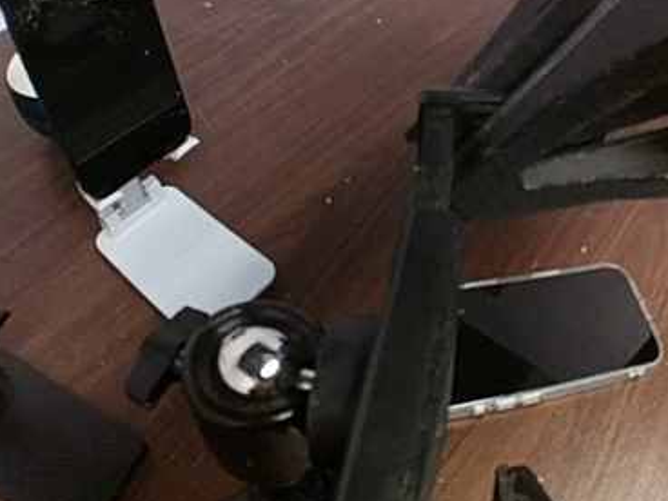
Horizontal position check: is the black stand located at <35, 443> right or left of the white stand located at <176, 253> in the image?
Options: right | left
left
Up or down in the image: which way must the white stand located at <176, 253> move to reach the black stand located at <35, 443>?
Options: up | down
down
